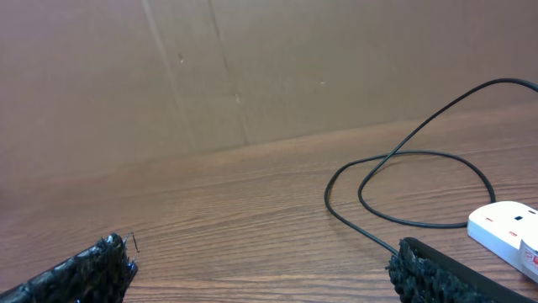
- Find the left/right offset of the white adapter relative to the tips of the gripper. Answer in centimetres. Number only. Count right as positive.
= +24
- What's the approach distance from the fingertips to the white adapter in centimetres? Number only.
= 15
